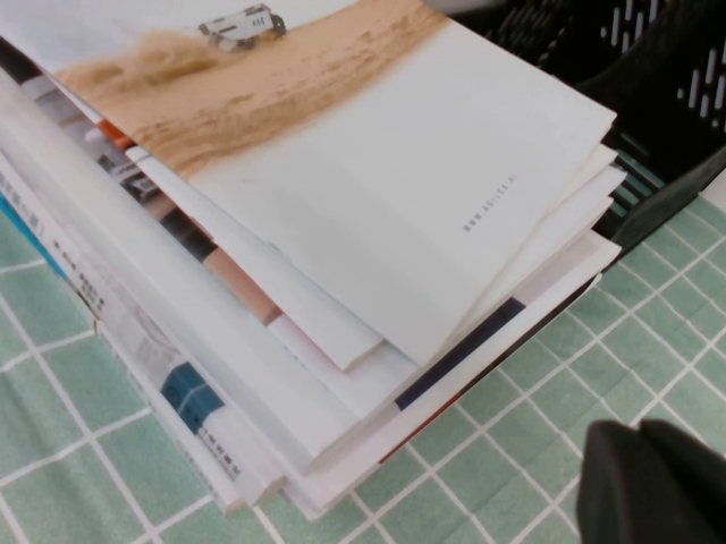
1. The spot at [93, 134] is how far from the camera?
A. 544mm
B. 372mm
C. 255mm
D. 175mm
C
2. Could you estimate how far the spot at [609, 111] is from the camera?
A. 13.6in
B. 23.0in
A
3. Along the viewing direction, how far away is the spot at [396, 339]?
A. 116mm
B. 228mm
B
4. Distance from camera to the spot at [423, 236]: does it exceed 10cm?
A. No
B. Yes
B
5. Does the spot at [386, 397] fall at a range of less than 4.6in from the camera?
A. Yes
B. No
B
